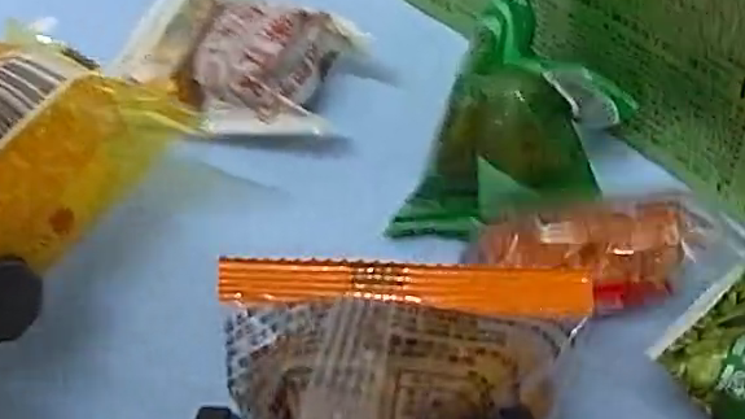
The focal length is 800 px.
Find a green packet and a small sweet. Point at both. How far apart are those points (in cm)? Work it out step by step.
Green packet: pixel (507, 147), depth ≈ 17.5 cm
Small sweet: pixel (248, 59), depth ≈ 20.8 cm
Offset across the image ≈ 6.8 cm
Depth offset = 20.8 − 17.5 = 3.3 cm
Total distance = √(offset across the image² + depth offset²) = √(6.8² + 3.3²) = 7.6 cm
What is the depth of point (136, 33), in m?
0.271
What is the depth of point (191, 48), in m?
0.227
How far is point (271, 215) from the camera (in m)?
0.208
